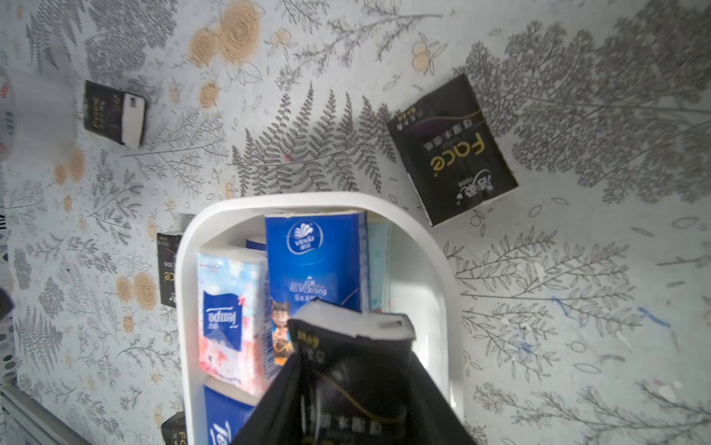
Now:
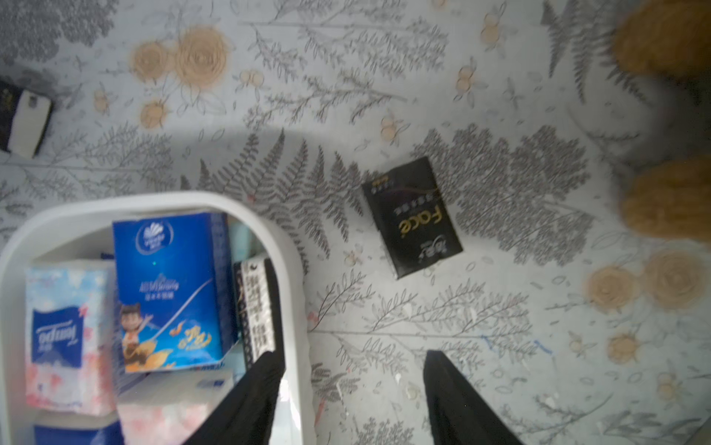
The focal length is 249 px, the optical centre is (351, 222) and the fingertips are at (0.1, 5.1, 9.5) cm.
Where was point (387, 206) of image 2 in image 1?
[416, 142]
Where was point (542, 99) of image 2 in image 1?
out of view
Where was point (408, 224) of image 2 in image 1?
[442, 160]
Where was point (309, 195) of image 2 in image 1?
[339, 148]
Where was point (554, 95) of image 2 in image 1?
out of view
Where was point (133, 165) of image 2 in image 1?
[199, 143]
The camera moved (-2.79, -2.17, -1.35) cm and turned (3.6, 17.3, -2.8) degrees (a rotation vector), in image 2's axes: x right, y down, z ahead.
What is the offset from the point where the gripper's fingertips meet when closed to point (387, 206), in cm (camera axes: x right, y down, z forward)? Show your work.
Match in image 1: (416, 142)
Lens distortion: small
With the camera's turn undone = (416, 142) rotated by (-3.6, -17.3, 2.8) degrees = (342, 163)
Shift in x = 342 - 387 = -45 px
Pixels from centre = 342 - 351 = -9 px
Depth = (focal length * move right - pixels from centre * move ahead) / shift = (249 * (-2.79) - (-9) * (-1.35)) / (-45) = (-694.71 - 12.15) / (-45) = -706.86 / (-45) = 15.7 cm
Right of the camera = (x - centre x) * depth / focal length = (387 - 351) * 15.7 / 249 = 2.3 cm
Down from the camera = (y - centre y) * depth / focal length = (206 - 222) * 15.7 / 249 = -1.0 cm
From the fingertips = (right, down, depth) - fingertips = (2.3, -1.0, 15.7) - (0.1, 5.1, 9.5) = (2.2, -6.1, 6.2) cm
If I closed now, would that point be between the fingertips? no
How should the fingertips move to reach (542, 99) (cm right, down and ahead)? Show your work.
Match in image 1: out of view, so can't triangulate
Depth by eye: about 17.1 cm
Right of the camera: about 13.1 cm
Down from the camera: about -7.9 cm
From the fingertips = (right, down, depth) - fingertips = (13.1, -7.9, 17.1) - (0.1, 5.1, 9.5) = (13.0, -13.0, 7.6) cm
If I closed now, would that point be between the fingertips? no
